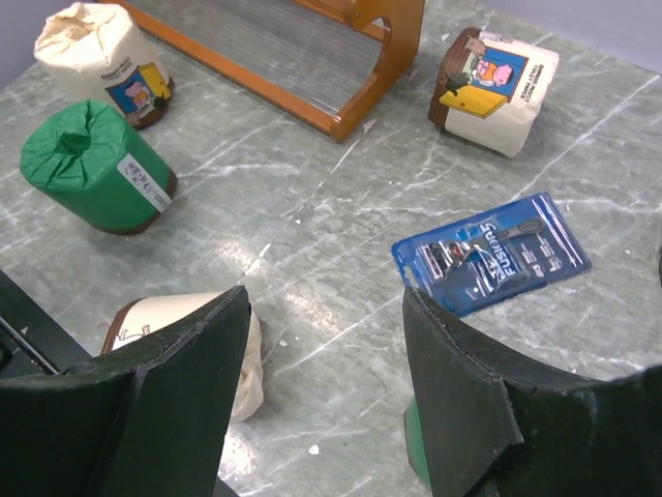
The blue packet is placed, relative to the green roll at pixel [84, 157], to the right in this shot.
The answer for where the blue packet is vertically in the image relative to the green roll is down.
